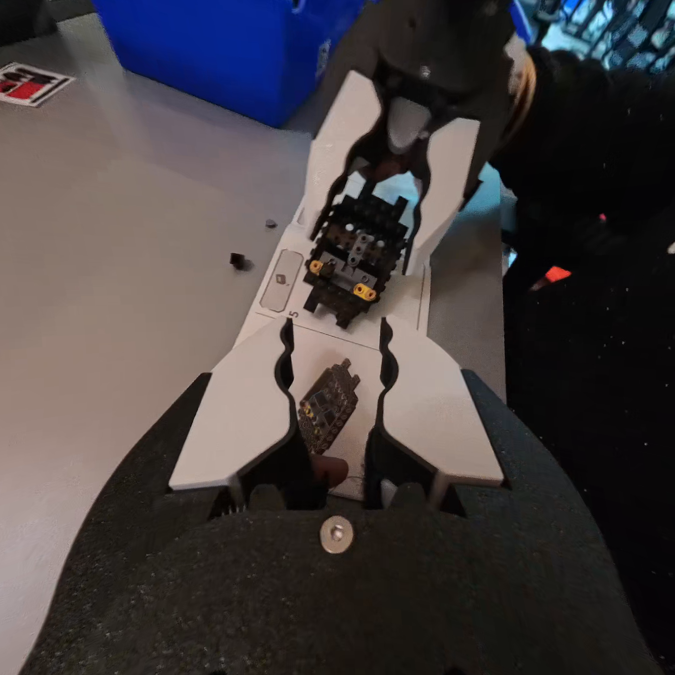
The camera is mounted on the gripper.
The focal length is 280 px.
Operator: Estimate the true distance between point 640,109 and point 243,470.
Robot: 39.3 centimeters
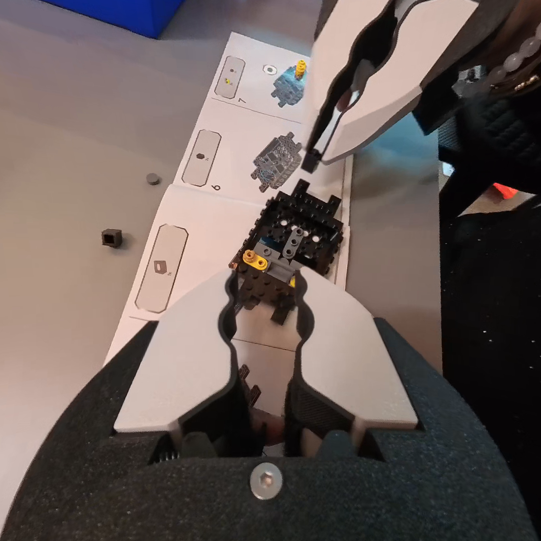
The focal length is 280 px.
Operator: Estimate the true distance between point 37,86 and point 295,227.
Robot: 22.0 centimeters
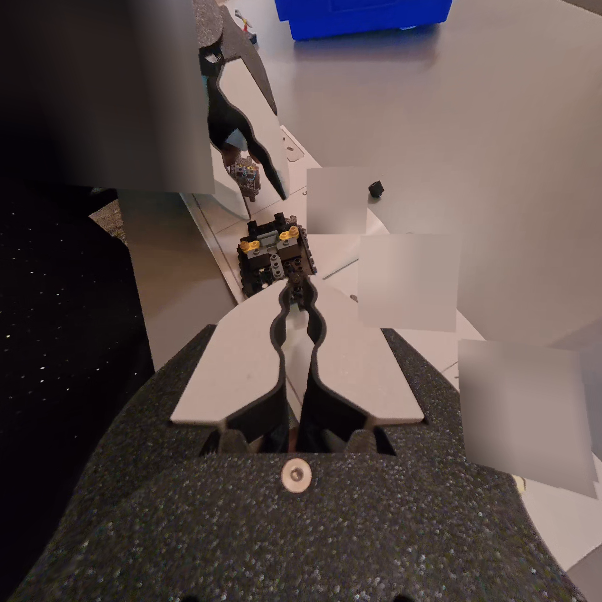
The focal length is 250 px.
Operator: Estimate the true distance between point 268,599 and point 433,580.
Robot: 2.5 centimeters
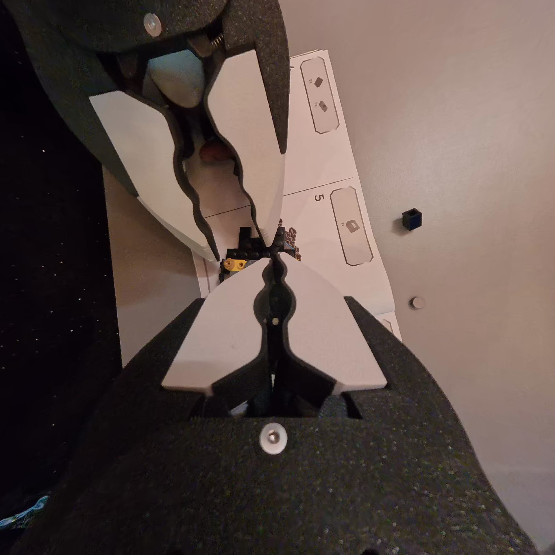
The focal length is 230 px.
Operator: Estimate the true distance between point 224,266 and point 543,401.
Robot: 21.4 centimeters
